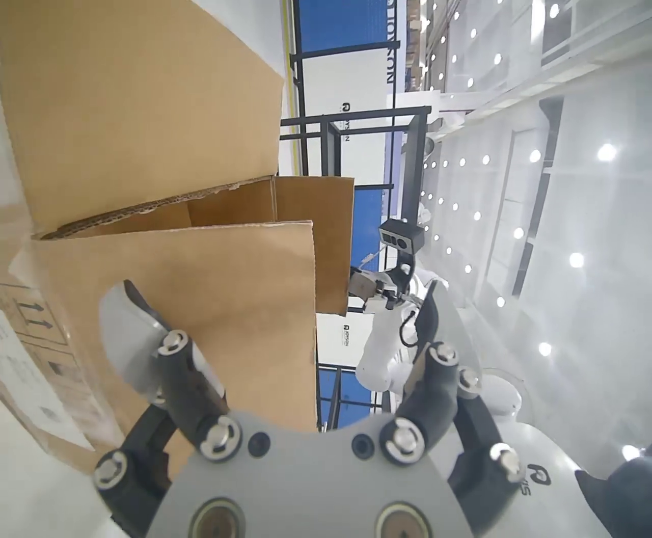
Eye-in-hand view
Operator: From the camera, how far is the spot at pixel (450, 194)?
A: 47.0 feet
B: 21.0 feet
C: 14.0 feet
D: 31.4 feet
Robot: B
Operator: Tell me: the spot at pixel (516, 147) or the spot at pixel (208, 76), which is nearer the camera?
A: the spot at pixel (516, 147)
B: the spot at pixel (208, 76)
Robot: B
Operator: Guess how far the spot at pixel (571, 306) is from the lens.
A: 23.0 feet
B: 11.2 feet
C: 46.9 feet
Robot: B
Operator: From the camera, how far is the spot at pixel (465, 265)?
A: 4.6 feet
B: 18.9 feet
C: 9.3 feet
D: 2.2 feet
Robot: B
Operator: What's the depth of the spot at pixel (69, 506) in this frame?
A: 1.2 feet
B: 0.8 feet
Robot: B
Operator: Does the gap between the lens and the spot at pixel (156, 150) exceed 0.98 feet?
A: Yes
B: No
Robot: B
